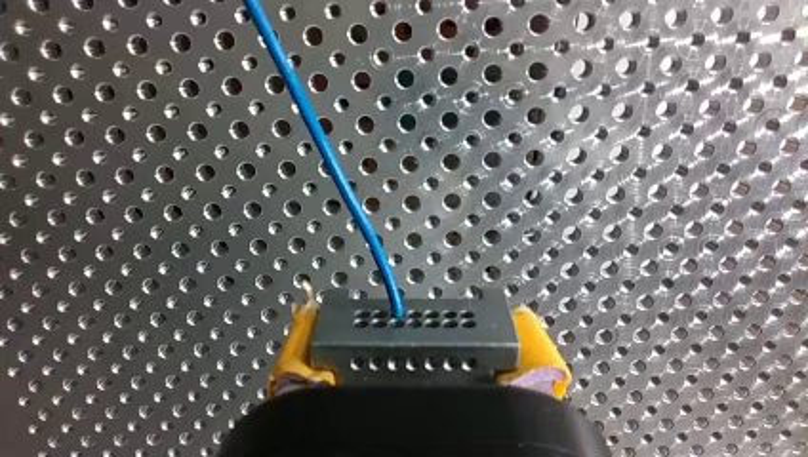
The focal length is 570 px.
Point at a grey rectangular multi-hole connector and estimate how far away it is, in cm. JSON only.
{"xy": [444, 347], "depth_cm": 11.6}
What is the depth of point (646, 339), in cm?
31.4
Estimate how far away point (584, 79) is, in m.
0.264
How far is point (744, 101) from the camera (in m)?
0.266
